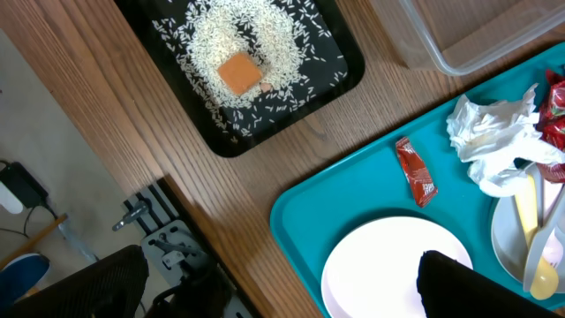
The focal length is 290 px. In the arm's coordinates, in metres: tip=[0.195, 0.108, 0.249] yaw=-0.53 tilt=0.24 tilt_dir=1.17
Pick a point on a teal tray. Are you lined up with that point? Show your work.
Teal tray: pixel (356, 193)
Going straight down, the gripper lands at: (290, 142)
Error right in the image ≈ 0.083 m
Error up in the image ≈ -0.063 m
Image right, in the arm's axes = (cos(yaw), sin(yaw)) = (cos(-0.53), sin(-0.53)) = (0.863, -0.506)
Image up, in the arm's axes = (-sin(yaw), cos(yaw)) = (0.506, 0.863)
Move = error right * image right + error up * image up = 0.083 * (0.863, -0.506) + (-0.063) * (0.506, 0.863) = (0.040, -0.096) m
New position = tip + move = (0.195, 0.108) + (0.040, -0.096) = (0.235, 0.012) m
Distance to move = sqrt(0.040^2 + (-0.096)^2) = 0.104 m
Lined up (within 0.02 m)? 0.104 >= 0.02, so no
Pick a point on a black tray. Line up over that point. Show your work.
Black tray: pixel (228, 142)
Going straight down, the gripper lands at: (290, 142)
Error right in the image ≈ -0.075 m
Error up in the image ≈ -0.001 m
Image right, in the arm's axes = (cos(yaw), sin(yaw)) = (cos(-0.53), sin(-0.53)) = (0.863, -0.506)
Image up, in the arm's axes = (-sin(yaw), cos(yaw)) = (0.506, 0.863)
Move = error right * image right + error up * image up = -0.075 * (0.863, -0.506) + (-0.001) * (0.506, 0.863) = (-0.065, 0.037) m
New position = tip + move = (0.195, 0.108) + (-0.065, 0.037) = (0.130, 0.145) m
Distance to move = sqrt((-0.065)^2 + 0.037^2) = 0.075 m
Lined up to begin with (within 0.02 m)? 0.075 >= 0.02, so no
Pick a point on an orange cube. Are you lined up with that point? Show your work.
Orange cube: pixel (240, 71)
Going straight down, the gripper lands at: (290, 142)
Error right in the image ≈ -0.054 m
Error up in the image ≈ 0.080 m
Image right, in the arm's axes = (cos(yaw), sin(yaw)) = (cos(-0.53), sin(-0.53)) = (0.863, -0.506)
Image up, in the arm's axes = (-sin(yaw), cos(yaw)) = (0.506, 0.863)
Move = error right * image right + error up * image up = -0.054 * (0.863, -0.506) + 0.080 * (0.506, 0.863) = (-0.006, 0.096) m
New position = tip + move = (0.195, 0.108) + (-0.006, 0.096) = (0.189, 0.204) m
Distance to move = sqrt((-0.006)^2 + 0.096^2) = 0.096 m
Lined up (within 0.02 m)? 0.096 >= 0.02, so no
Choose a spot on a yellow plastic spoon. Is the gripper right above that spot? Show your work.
Yellow plastic spoon: pixel (546, 278)
Going straight down, the gripper lands at: (290, 142)
Error right in the image ≈ 0.307 m
Error up in the image ≈ -0.155 m
Image right, in the arm's axes = (cos(yaw), sin(yaw)) = (cos(-0.53), sin(-0.53)) = (0.863, -0.506)
Image up, in the arm's axes = (-sin(yaw), cos(yaw)) = (0.506, 0.863)
Move = error right * image right + error up * image up = 0.307 * (0.863, -0.506) + (-0.155) * (0.506, 0.863) = (0.187, -0.289) m
New position = tip + move = (0.195, 0.108) + (0.187, -0.289) = (0.382, -0.181) m
Distance to move = sqrt(0.187^2 + (-0.289)^2) = 0.344 m
Lined up (within 0.02 m)? 0.344 >= 0.02, so no
